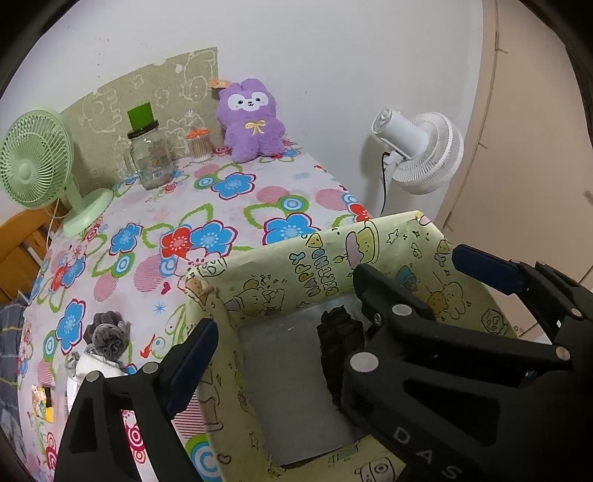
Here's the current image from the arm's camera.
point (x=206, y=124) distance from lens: 47.4 centimeters
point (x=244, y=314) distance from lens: 18.1 centimeters
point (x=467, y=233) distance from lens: 93.8 centimeters
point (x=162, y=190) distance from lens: 39.5 centimeters
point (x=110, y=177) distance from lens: 43.3 centimeters
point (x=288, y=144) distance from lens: 50.7 centimeters
